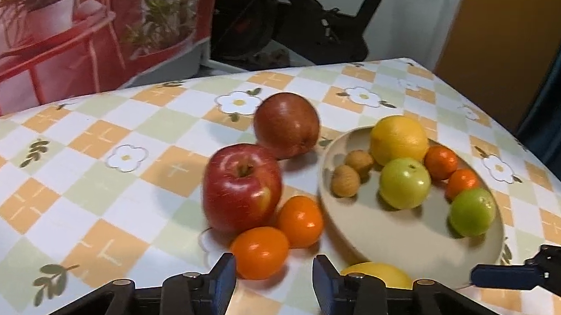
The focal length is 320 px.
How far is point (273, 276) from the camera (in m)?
0.227
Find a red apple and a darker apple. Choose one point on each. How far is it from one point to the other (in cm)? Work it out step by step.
Red apple: at (241, 188), depth ≈ 21.2 cm
Darker apple: at (286, 125), depth ≈ 27.9 cm
Offset in the image plane ≈ 6.5 cm
Depth offset = 27.9 − 21.2 = 6.7 cm
Distance = √(offset in the image plane² + depth offset²) = √(6.5² + 6.7²) = 9.3 cm
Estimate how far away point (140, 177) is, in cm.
27.7
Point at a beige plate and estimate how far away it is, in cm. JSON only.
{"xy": [342, 235], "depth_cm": 22.6}
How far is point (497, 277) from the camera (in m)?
0.180
